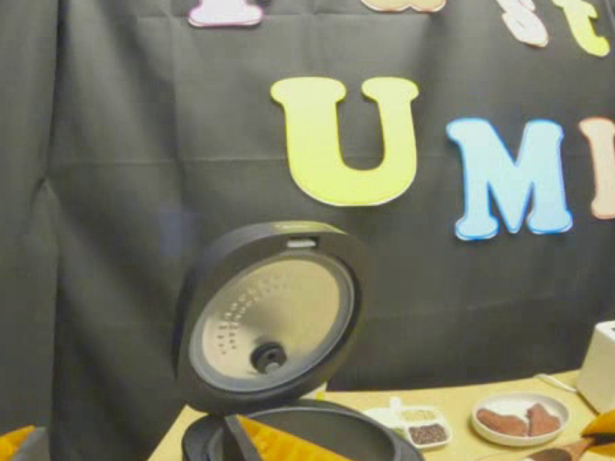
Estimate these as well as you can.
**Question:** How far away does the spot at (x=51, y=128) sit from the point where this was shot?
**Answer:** 90.8cm

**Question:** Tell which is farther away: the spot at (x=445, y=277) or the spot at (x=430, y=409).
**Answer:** the spot at (x=445, y=277)

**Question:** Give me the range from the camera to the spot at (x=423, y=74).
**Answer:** 103.8cm

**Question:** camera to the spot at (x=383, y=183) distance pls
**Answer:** 100.9cm

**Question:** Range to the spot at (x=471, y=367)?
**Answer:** 102.0cm

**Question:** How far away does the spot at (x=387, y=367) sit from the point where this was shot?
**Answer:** 101.1cm

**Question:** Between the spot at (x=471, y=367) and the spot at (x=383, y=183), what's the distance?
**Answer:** 56.1cm

